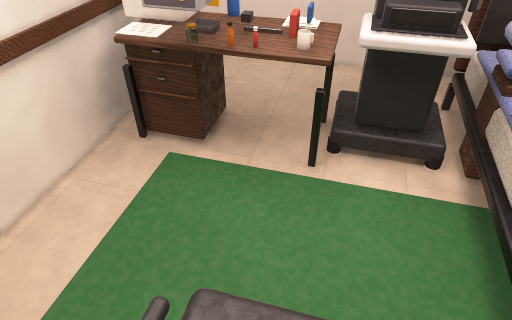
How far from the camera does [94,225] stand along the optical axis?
199.5 cm

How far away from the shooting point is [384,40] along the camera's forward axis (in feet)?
6.05

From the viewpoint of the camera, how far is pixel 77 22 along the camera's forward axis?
2.19 meters

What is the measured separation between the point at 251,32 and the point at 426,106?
3.773 ft

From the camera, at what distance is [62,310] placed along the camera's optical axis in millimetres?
1599

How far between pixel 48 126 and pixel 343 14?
2.58 meters

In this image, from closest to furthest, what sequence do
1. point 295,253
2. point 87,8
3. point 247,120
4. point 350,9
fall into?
1. point 295,253
2. point 87,8
3. point 247,120
4. point 350,9

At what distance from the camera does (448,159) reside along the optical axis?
242.9 centimetres

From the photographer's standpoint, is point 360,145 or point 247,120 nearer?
point 360,145

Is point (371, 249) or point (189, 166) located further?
point (189, 166)

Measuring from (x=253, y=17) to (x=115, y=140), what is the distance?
1295mm

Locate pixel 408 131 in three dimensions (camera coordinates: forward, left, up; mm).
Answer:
(2336, -978, 183)

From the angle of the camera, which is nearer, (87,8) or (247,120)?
(87,8)

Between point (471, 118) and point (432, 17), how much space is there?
0.82m

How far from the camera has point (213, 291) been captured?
1144 mm

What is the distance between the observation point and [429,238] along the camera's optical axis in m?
1.90

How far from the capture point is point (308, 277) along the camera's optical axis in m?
1.72

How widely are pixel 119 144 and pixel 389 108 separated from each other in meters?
1.84

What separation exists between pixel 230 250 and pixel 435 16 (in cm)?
152.6

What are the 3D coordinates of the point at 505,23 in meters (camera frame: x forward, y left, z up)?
(2.458, -1.684, 0.921)

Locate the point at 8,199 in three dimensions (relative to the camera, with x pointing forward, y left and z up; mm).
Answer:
(1960, 1332, -213)

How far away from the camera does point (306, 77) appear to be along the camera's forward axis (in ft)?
11.11

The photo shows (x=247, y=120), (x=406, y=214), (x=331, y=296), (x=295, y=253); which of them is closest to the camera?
(x=331, y=296)
